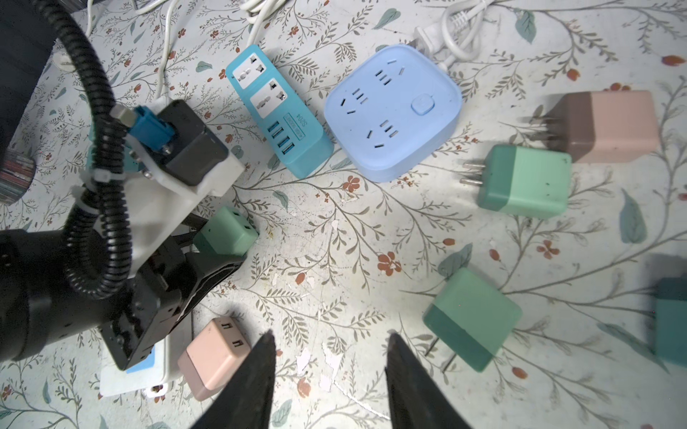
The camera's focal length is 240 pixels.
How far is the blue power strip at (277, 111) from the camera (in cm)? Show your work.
Physical size ≈ 4.9 cm
Edge pixels: (258, 126), (298, 96)
Size in the image = √((298 - 258)² + (126 - 96)²) = 50 px
Distance = focal length × physical size / size in the image = 240 × 4.9 / 50 = 23.5 cm
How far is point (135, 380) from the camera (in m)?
0.210
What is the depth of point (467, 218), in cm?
19.0
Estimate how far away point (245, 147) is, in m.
0.281
